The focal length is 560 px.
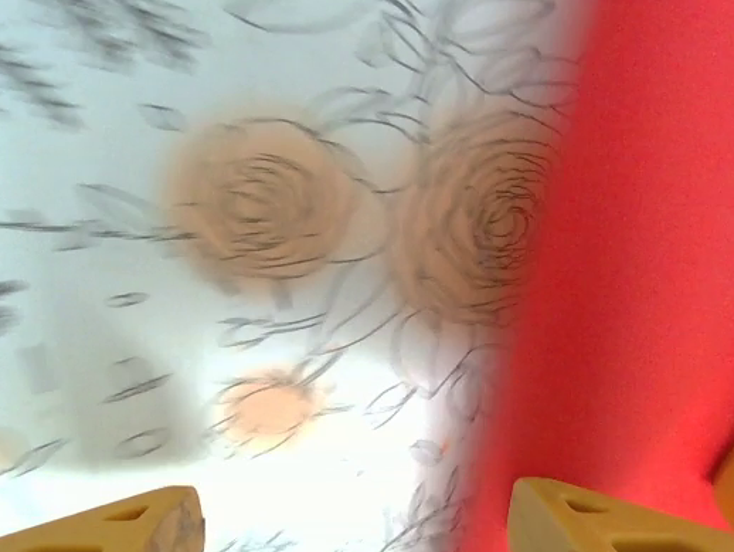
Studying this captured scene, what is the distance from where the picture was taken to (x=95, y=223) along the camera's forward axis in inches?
3.40

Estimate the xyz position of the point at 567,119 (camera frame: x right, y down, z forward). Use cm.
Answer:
(3.5, -2.7, 9.9)

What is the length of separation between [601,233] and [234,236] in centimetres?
6.7

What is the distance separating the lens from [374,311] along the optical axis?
0.101m

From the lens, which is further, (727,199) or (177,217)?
(727,199)

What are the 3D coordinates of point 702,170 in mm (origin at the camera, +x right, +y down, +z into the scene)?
(63, -20, 107)

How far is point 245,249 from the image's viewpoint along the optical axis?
0.093 m

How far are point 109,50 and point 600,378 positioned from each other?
10.7 centimetres

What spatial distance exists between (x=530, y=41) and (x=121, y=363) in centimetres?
8.7

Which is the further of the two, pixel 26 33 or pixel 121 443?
pixel 121 443

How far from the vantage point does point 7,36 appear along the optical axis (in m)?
0.077

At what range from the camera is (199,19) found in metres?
0.082

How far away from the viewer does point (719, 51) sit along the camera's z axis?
101mm

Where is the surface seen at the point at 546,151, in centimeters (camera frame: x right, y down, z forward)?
(3.1, -2.2, 10.0)

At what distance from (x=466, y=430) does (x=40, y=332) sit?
8.1cm

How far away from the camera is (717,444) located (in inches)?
5.09

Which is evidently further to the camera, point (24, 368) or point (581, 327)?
point (581, 327)

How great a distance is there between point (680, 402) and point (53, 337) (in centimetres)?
12.7

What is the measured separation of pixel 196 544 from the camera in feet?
0.295

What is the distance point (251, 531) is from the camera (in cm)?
10.9

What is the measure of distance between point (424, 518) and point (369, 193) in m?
0.070
